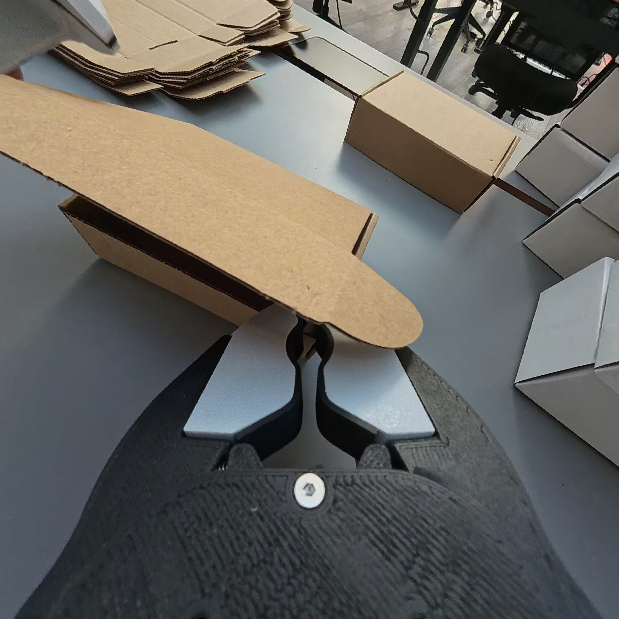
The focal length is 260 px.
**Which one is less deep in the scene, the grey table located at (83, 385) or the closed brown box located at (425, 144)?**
The grey table

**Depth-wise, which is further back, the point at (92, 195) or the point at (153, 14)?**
The point at (153, 14)

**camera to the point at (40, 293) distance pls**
Approximately 15.3 cm

